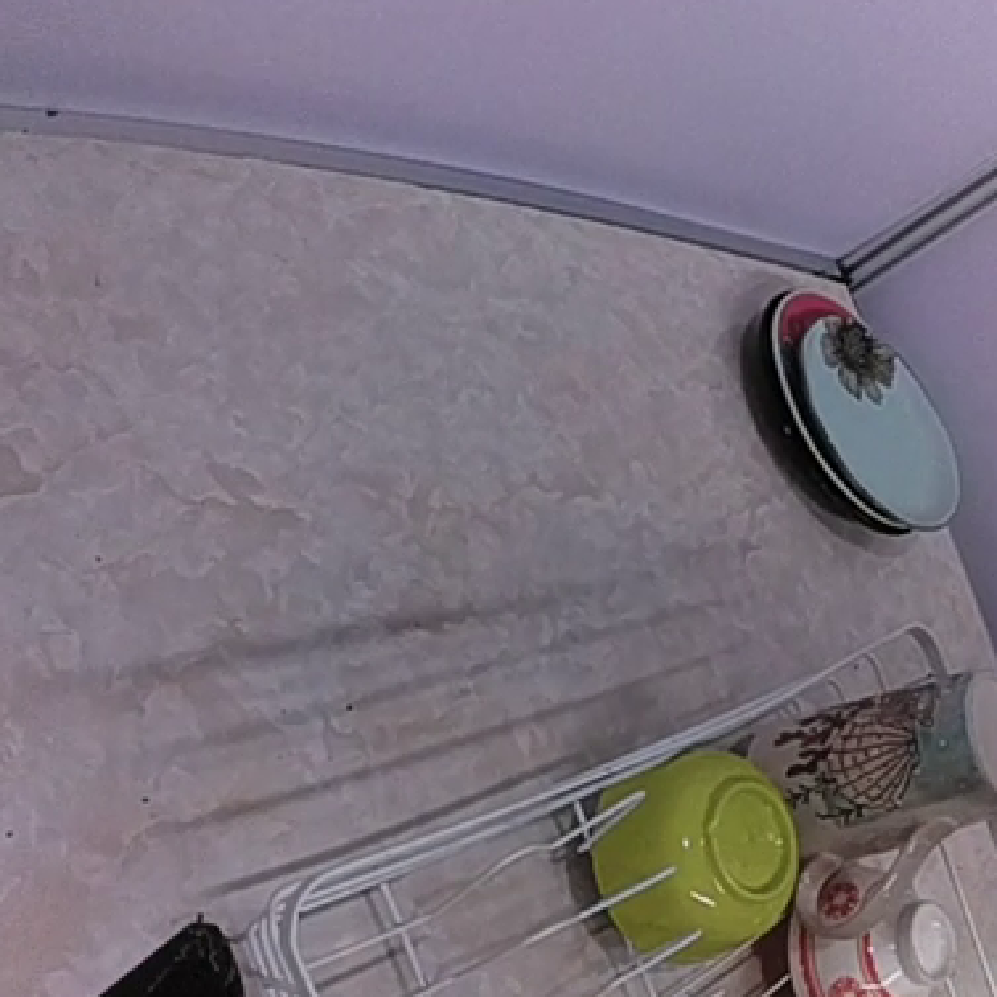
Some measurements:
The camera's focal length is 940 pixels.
Turning the camera which way, left or right, would succeed in moving the lime-green bowl located at column 710, row 818 toward the centre of the frame?
(a) right
(b) left
Answer:
a
In a vertically flipped version of this photo, is the lime-green bowl located at column 710, row 818 on the left or right?
(a) left
(b) right
Answer:
b
